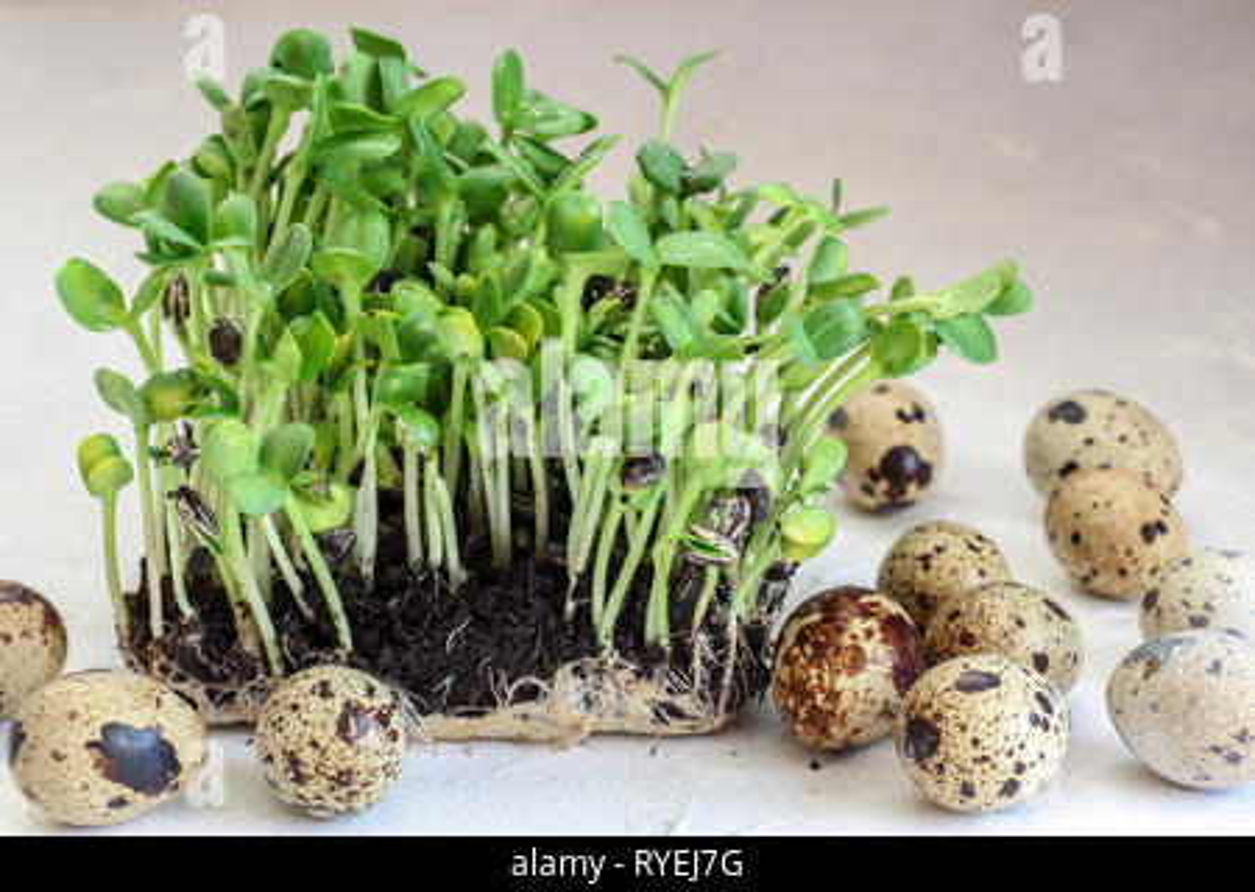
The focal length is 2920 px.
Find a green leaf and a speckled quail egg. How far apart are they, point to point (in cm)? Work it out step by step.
Green leaf: pixel (701, 252), depth ~ 49.5 cm
Speckled quail egg: pixel (104, 748), depth ~ 48.8 cm
Offset across the image ~ 13.0 cm
Depth offset = 49.5 - 48.8 = 0.7 cm
Distance = sqrt(offset across the image**2 + depth offset**2) = sqrt(13.0**2 + 0.7**2) = 13.0 cm
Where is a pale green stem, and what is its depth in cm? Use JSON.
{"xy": [319, 572], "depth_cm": 51.5}
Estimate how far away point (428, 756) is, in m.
0.528
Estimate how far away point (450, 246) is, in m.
0.534
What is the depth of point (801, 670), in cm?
51.7
